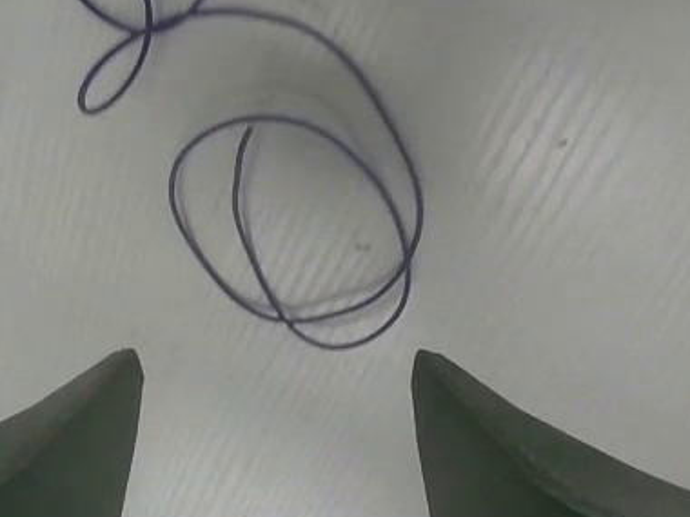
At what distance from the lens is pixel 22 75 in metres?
0.22

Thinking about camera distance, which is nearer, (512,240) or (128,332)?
(512,240)

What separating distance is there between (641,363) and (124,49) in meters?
0.19

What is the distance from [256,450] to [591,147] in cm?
15.2

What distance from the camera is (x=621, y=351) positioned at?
0.768 feet

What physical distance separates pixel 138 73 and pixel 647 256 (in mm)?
166

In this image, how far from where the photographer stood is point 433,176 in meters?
0.22

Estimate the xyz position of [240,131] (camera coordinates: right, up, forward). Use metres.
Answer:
(-0.033, 0.040, 0.222)

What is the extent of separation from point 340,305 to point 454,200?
0.165 ft

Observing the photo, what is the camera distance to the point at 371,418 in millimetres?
249

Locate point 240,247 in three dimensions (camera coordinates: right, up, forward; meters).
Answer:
(-0.035, 0.003, 0.233)

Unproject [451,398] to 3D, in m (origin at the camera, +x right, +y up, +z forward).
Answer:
(0.017, -0.023, 0.119)

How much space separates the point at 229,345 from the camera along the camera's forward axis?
0.803 feet

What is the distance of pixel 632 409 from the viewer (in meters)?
0.24

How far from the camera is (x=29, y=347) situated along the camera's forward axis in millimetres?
252

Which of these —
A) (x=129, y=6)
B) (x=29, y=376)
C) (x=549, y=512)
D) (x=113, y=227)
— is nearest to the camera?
(x=549, y=512)

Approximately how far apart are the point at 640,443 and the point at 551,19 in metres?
0.14

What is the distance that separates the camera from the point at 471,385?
12.2cm

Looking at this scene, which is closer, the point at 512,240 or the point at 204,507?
the point at 512,240

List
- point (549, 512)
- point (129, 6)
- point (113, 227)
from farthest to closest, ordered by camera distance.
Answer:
point (113, 227) > point (129, 6) > point (549, 512)

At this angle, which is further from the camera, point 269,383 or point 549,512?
point 269,383

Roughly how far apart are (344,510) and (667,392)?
0.389 feet

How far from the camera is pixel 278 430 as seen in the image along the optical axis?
0.25 metres
